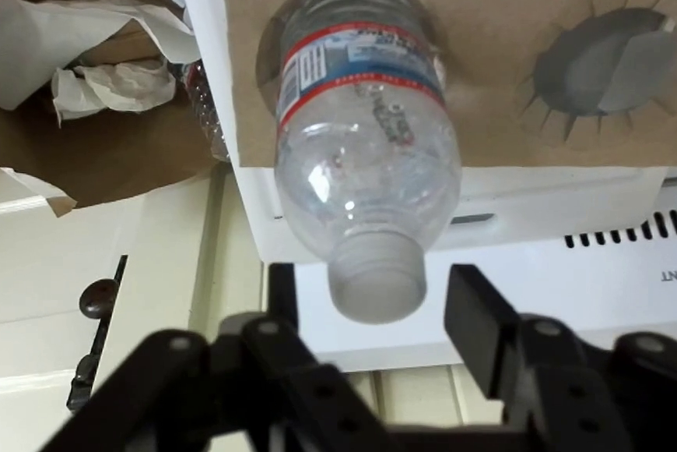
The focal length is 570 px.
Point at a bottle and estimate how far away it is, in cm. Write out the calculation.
Location: (372, 151)
Opposite edges: (276, 151), (458, 147)
Apparent size = √((458 - 276)² + (151 - 147)²) = 182 px
True size ≈ 5.8 cm
Depth = focal length × true size / apparent size = 570 × 5.8 / 182 = 18.2 cm
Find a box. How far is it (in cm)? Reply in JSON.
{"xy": [494, 105], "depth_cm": 25.5}
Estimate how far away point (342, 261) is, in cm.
16.0
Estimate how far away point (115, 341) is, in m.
0.561
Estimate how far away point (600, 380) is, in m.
0.099
